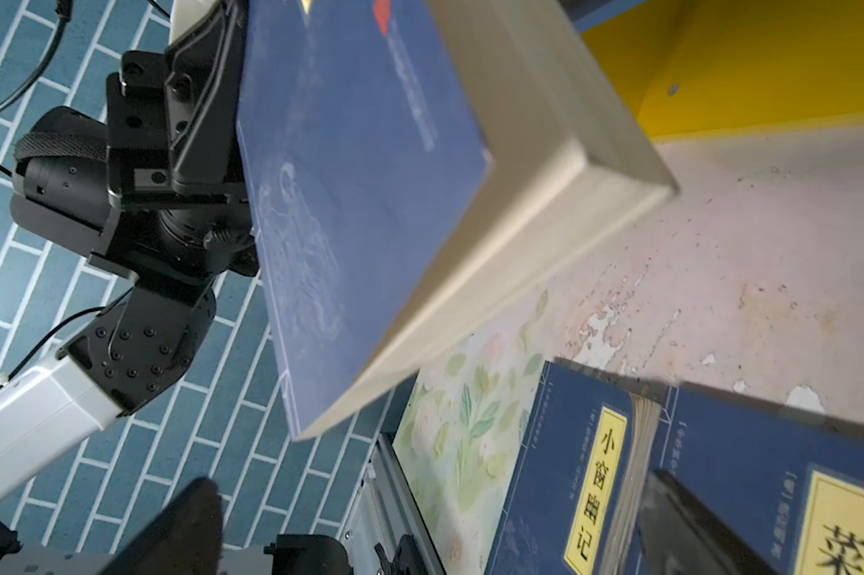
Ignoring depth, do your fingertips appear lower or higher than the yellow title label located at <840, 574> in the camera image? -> The fingertips are higher in the camera image.
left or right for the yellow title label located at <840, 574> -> Right!
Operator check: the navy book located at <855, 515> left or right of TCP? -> Right, judging by the image.
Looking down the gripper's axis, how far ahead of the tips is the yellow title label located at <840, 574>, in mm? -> Roughly 41 millimetres ahead of the tips.
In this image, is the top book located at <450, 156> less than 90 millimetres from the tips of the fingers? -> Yes
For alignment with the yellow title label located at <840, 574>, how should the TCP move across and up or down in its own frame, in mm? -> It's 158 millimetres to the right and 103 millimetres down.
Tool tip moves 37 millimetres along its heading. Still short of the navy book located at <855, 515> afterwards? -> Yes
